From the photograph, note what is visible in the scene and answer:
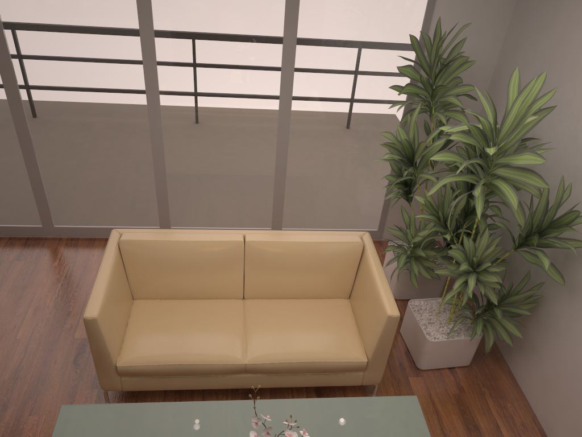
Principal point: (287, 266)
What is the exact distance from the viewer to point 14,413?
3109 mm

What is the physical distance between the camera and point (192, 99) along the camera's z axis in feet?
12.7

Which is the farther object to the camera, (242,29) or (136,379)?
(242,29)

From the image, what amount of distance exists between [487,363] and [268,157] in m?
2.38

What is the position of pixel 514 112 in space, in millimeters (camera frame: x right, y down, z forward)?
(1102, -752, 2438)

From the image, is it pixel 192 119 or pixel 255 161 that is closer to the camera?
pixel 192 119

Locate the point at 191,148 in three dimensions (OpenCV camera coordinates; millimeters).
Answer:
(-784, -977, 4123)

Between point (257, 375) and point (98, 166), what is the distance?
228 centimetres

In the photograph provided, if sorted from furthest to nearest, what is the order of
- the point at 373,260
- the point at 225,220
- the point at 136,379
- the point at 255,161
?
the point at 225,220
the point at 255,161
the point at 373,260
the point at 136,379

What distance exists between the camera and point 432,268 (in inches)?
162

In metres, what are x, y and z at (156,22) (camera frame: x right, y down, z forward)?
(-0.92, -1.71, 3.52)

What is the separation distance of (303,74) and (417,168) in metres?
1.14

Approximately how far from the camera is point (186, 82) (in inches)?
149

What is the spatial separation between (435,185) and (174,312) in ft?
5.98

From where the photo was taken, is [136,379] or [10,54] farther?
[10,54]

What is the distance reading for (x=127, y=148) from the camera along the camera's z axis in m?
4.08

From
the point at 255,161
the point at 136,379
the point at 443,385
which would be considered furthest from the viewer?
the point at 255,161

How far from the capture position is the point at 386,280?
3.13 metres

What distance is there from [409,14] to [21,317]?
362 centimetres

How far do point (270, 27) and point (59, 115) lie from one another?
68.8 inches

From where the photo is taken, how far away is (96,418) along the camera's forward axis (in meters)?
2.49

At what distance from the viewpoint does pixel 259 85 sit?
12.6 ft

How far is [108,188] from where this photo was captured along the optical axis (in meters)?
4.28
